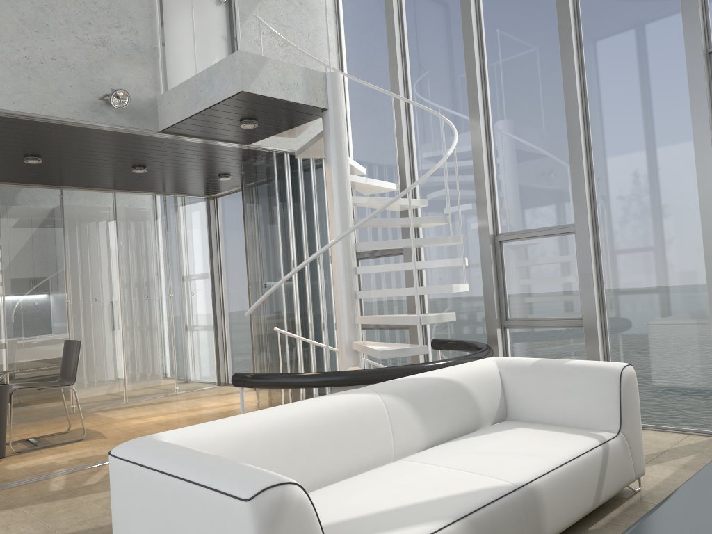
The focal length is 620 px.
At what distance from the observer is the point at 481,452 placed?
117 inches

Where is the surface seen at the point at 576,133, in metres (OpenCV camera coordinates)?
(1.76, -1.07, 4.91)

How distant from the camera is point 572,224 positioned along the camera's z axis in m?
5.07

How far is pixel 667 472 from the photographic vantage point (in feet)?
12.0

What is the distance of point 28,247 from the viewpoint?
23.2 feet

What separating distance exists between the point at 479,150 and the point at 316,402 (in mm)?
3456

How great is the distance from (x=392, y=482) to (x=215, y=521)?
105 cm

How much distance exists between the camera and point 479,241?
5.59m

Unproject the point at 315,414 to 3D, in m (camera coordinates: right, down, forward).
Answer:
(-0.18, 0.66, 2.73)

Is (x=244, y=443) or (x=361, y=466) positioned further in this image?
(x=361, y=466)

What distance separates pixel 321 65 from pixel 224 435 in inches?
205

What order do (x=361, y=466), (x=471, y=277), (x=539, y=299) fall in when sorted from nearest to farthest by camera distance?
1. (x=361, y=466)
2. (x=539, y=299)
3. (x=471, y=277)

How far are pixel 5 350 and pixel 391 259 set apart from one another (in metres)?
4.40

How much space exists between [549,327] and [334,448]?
3.06 m

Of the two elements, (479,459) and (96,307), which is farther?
(96,307)

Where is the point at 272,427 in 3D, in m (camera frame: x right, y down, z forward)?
(-0.35, 0.67, 2.56)

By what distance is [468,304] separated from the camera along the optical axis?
5.83 meters

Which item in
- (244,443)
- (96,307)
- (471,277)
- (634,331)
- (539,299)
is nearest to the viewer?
(244,443)

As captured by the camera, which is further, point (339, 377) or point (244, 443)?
point (339, 377)

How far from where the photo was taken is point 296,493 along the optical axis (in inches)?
67.1

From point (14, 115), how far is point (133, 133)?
947 millimetres

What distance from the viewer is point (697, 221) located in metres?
4.41

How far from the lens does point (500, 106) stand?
553 centimetres
